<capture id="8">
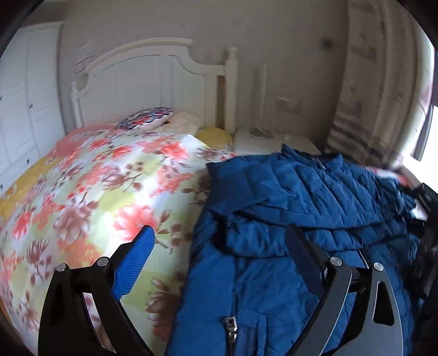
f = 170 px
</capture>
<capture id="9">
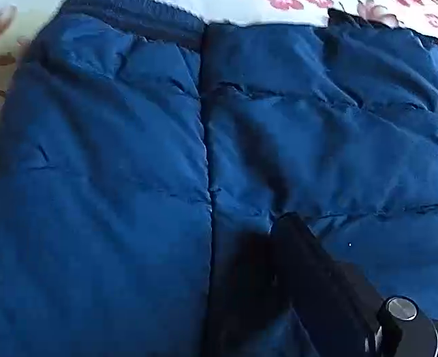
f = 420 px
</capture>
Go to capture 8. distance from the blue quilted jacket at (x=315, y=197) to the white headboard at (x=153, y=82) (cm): 115
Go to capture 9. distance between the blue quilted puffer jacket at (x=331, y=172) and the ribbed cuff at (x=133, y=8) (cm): 10
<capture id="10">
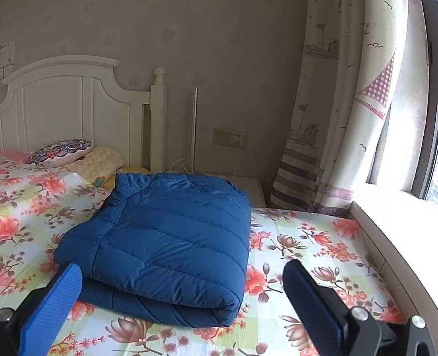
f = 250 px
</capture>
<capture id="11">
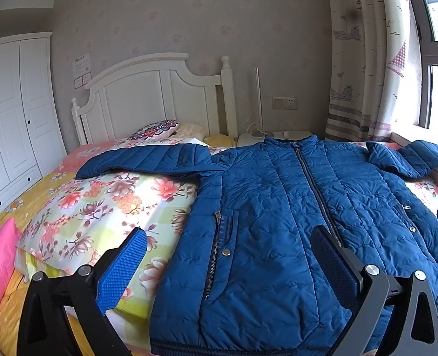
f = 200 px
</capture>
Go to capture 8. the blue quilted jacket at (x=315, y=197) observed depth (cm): 23
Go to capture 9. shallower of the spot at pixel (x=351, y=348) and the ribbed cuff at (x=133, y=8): spot at pixel (x=351, y=348)
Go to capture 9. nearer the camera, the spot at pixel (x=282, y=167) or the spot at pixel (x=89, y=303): spot at pixel (x=89, y=303)
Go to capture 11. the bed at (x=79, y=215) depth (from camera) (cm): 36
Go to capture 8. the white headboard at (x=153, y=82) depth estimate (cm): 94
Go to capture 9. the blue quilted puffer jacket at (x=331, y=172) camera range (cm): 14
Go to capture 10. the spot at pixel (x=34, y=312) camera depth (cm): 6
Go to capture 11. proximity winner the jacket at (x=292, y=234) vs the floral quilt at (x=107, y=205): jacket
